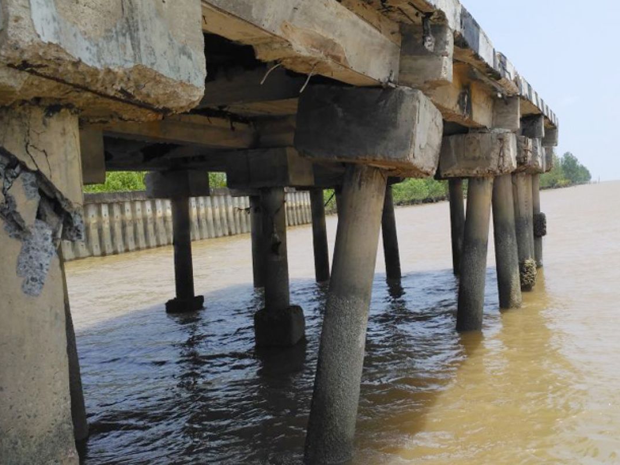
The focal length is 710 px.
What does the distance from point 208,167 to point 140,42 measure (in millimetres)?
7172

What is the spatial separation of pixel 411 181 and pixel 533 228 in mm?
34503

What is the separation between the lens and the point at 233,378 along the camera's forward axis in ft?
20.8

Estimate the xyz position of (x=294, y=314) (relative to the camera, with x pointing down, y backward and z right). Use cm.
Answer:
(86, -749, -16)

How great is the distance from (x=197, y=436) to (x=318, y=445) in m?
1.14

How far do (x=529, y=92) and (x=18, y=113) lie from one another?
25.2 ft

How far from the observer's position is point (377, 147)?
4179mm

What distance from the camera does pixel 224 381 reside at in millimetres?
6280

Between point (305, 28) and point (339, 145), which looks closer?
point (305, 28)

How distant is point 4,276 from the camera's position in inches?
77.7

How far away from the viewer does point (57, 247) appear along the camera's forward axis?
2149 mm

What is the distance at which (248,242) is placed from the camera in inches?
923

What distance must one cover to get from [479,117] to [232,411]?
3.60 m

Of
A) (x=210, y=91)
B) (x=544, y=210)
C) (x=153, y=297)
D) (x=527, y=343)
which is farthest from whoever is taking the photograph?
(x=544, y=210)

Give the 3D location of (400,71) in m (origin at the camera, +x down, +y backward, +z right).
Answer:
(-1.03, -4.53, 0.58)

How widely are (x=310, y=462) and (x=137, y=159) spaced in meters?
5.13

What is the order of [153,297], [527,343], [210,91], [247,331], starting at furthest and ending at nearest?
[153,297] > [247,331] > [527,343] > [210,91]

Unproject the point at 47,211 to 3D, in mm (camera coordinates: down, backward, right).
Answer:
(-62, -2125, -783)

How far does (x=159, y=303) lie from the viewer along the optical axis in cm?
1146

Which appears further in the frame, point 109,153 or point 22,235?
point 109,153

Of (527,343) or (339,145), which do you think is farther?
(527,343)

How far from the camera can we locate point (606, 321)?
779 cm

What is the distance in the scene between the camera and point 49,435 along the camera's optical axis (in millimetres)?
2027
